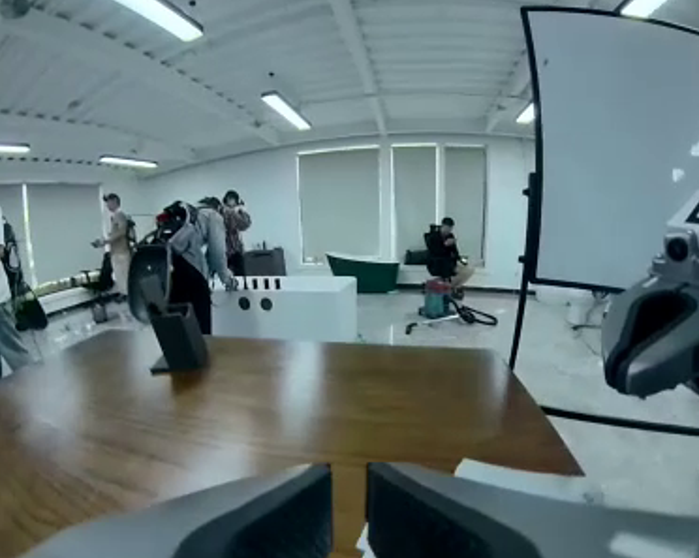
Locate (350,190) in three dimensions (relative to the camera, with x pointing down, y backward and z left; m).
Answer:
(-1.521, -4.841, -0.021)

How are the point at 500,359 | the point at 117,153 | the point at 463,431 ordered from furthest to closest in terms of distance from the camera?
1. the point at 117,153
2. the point at 500,359
3. the point at 463,431

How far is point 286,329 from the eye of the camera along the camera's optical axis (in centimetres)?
221.0

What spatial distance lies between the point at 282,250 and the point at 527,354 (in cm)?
420.4

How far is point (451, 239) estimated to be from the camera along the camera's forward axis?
415.9 centimetres

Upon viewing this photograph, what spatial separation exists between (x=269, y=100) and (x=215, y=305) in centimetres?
232.6

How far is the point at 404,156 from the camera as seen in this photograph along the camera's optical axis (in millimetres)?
4595

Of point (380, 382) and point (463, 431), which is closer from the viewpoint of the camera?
point (463, 431)

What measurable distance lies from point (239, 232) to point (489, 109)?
3.821 meters

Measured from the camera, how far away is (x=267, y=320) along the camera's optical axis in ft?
7.255

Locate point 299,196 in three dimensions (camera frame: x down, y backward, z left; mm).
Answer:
(-1472, -4943, 865)

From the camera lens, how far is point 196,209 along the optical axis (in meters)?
1.638

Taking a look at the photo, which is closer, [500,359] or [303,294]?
[500,359]

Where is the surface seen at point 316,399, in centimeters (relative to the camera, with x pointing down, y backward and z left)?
(15.9, -35.1, 4.3)

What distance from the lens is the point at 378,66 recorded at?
9.254 ft

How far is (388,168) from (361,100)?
4.324 feet

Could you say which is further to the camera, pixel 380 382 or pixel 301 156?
pixel 301 156

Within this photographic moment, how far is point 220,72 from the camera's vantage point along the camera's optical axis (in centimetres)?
264.5

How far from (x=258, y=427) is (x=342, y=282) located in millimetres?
2184

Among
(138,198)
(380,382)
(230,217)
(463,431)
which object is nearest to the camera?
(463,431)

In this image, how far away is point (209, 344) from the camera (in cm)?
54.7

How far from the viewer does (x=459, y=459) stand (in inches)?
9.16

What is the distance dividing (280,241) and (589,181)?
485.8cm
